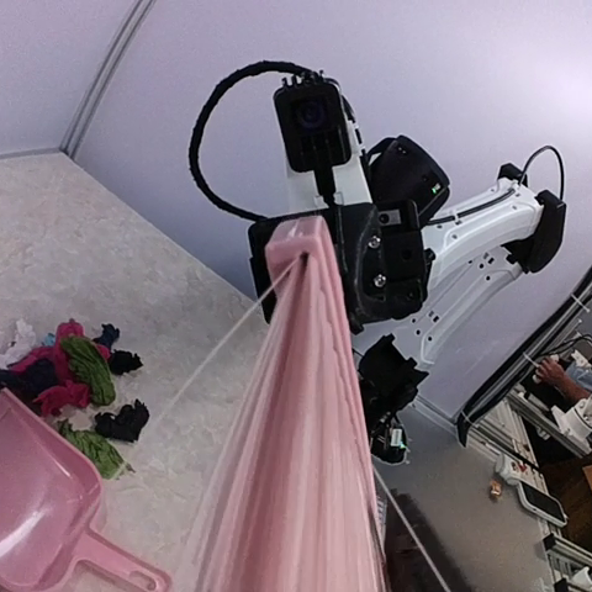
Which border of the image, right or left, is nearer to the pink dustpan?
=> left
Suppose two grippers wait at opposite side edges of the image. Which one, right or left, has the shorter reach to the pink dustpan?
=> left
